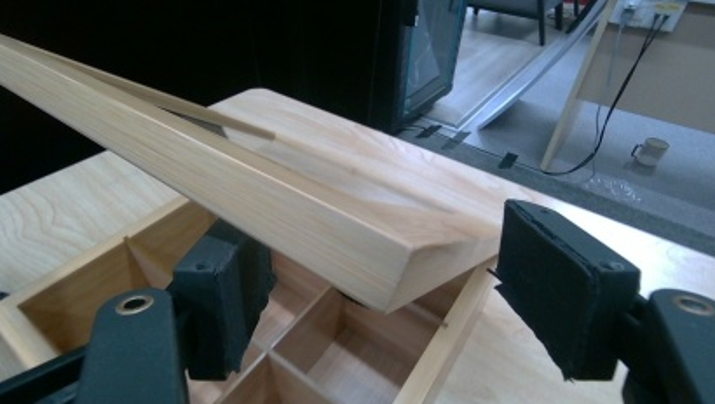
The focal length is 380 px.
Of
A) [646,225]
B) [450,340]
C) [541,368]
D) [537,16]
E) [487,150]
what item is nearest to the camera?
[450,340]

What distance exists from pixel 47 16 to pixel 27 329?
2.894ft

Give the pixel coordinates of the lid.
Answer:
[250,187]

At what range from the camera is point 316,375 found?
0.885 feet

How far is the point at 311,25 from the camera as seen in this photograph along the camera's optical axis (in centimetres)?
140.0

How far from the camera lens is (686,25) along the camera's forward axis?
1.136 meters

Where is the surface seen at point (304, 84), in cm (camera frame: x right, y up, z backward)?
(-21.9, 48.5, -155.9)

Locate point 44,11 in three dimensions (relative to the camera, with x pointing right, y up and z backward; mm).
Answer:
(-654, 399, -782)

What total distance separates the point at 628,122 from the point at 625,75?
2.869 ft

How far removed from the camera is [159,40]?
1.013 metres

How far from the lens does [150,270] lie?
0.906 ft

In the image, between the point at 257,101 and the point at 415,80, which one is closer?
the point at 257,101

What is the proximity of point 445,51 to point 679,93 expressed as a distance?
1095 millimetres

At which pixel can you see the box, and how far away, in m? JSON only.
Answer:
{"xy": [63, 307], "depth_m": 0.240}

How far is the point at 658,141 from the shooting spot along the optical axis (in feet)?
5.436

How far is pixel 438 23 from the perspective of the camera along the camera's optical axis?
184.2cm

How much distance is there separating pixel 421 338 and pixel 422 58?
69.55 inches

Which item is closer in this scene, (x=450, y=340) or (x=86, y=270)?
(x=450, y=340)

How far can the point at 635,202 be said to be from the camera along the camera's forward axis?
1.487m
